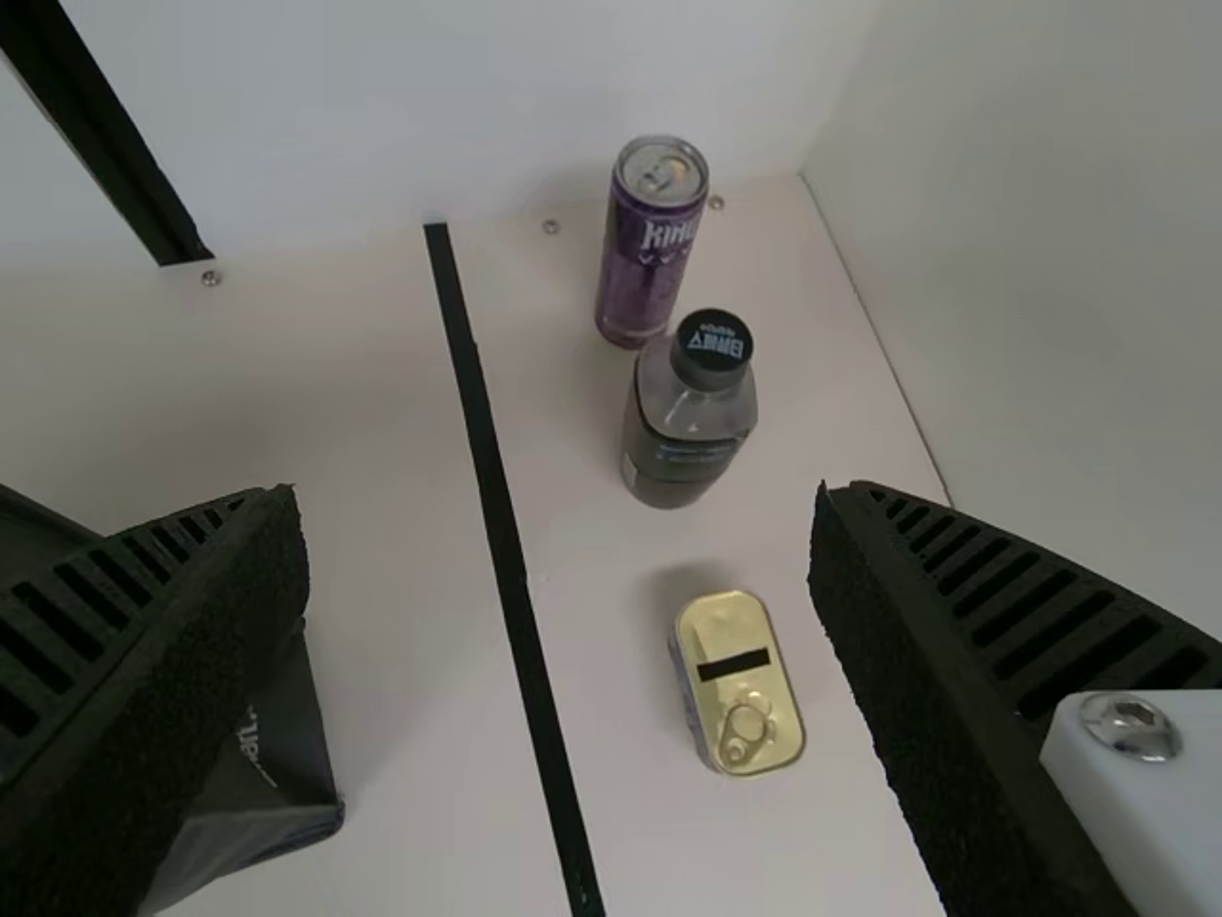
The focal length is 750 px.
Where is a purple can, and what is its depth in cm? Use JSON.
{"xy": [659, 180], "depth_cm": 42.7}
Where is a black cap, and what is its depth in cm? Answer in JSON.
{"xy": [711, 352], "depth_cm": 36.8}
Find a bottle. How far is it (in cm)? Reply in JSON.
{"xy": [690, 419], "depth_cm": 39.4}
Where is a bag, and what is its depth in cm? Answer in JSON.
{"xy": [273, 746], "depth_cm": 39.9}
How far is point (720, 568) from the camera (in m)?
0.494
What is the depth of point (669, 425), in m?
0.399
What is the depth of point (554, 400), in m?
0.534
